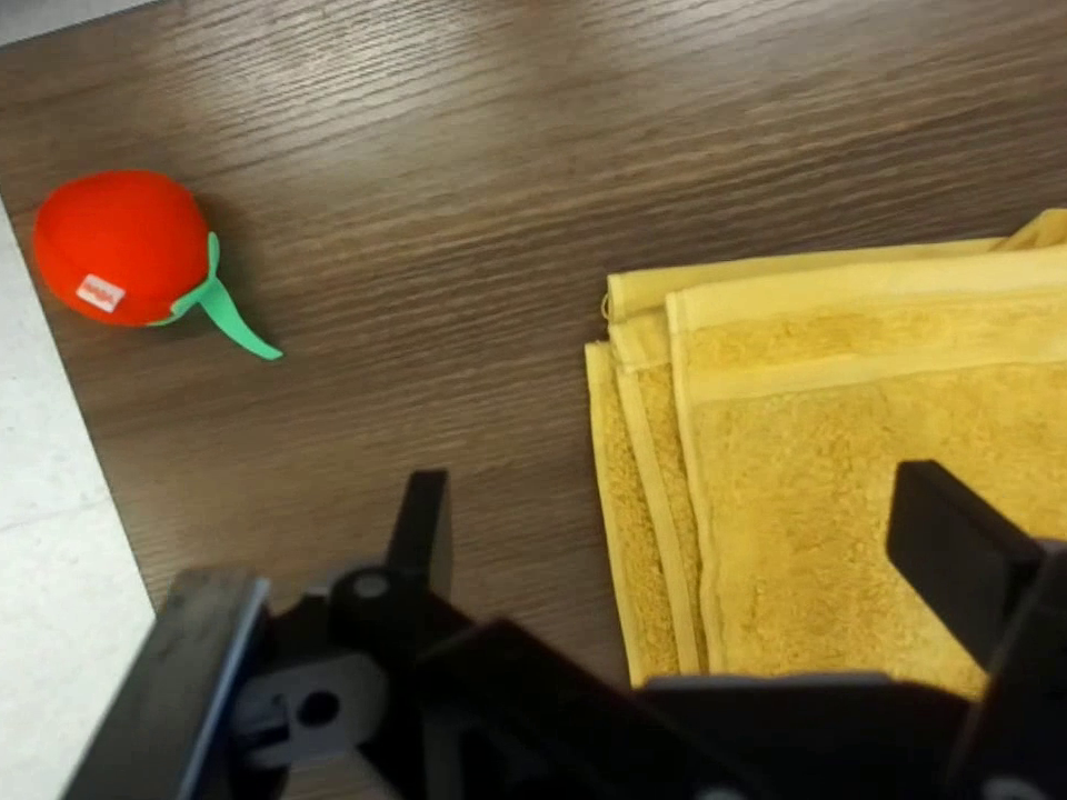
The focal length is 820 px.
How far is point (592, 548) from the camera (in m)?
0.308
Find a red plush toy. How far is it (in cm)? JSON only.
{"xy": [125, 245], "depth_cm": 24.9}
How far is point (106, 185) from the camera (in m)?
0.252
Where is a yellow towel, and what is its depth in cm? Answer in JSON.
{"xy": [870, 445], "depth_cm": 28.8}
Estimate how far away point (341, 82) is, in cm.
27.7
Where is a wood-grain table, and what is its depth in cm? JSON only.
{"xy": [424, 200], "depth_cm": 28.4}
